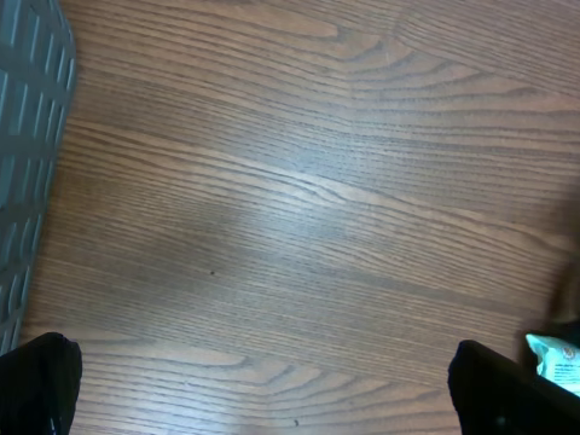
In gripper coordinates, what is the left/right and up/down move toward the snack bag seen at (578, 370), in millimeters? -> 276 mm right; 195 mm down.
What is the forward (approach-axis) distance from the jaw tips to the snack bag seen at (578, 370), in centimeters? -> About 17.6 cm.
